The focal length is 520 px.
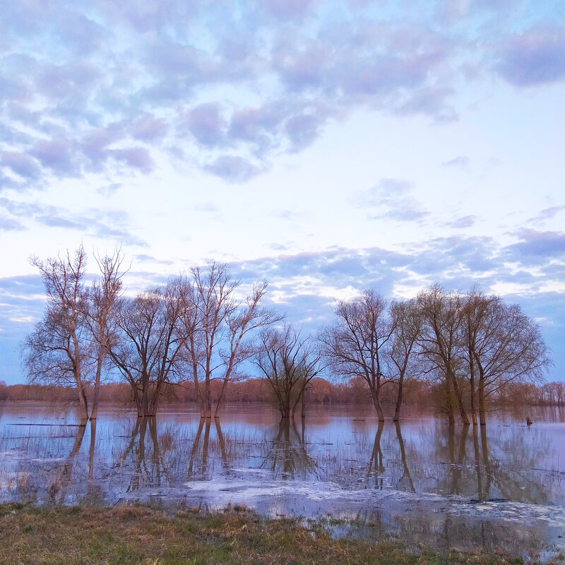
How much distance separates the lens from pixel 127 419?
131ft

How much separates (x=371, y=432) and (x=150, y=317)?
20691 millimetres

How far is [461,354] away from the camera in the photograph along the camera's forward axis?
37281mm

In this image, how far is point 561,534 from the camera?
798cm

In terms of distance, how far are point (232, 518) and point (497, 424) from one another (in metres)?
38.0

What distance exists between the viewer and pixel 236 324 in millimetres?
42906

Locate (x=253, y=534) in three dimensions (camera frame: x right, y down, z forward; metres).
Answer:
(-0.42, 3.59, 7.36)

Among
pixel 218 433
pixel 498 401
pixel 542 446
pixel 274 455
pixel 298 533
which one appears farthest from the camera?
pixel 498 401

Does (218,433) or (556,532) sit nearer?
(556,532)

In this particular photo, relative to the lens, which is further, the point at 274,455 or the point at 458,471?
the point at 274,455

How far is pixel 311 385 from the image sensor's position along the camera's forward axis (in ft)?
159

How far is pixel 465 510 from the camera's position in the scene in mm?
9602

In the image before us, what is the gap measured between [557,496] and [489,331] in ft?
89.4

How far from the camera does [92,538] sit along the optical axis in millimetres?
6754

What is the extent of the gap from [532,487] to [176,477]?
8.47m

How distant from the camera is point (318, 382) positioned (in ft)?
252

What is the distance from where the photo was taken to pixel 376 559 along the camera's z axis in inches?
247

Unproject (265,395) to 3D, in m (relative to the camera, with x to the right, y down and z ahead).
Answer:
(-1.80, 11.74, 53.84)

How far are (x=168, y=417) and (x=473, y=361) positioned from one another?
24995mm

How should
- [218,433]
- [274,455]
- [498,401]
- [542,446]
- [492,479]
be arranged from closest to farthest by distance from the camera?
[492,479]
[274,455]
[542,446]
[218,433]
[498,401]

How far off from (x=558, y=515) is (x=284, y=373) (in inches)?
1540

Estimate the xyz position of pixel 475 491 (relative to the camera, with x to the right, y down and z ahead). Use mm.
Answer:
(4333, 4698, 11594)

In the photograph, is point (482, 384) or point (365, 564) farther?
point (482, 384)
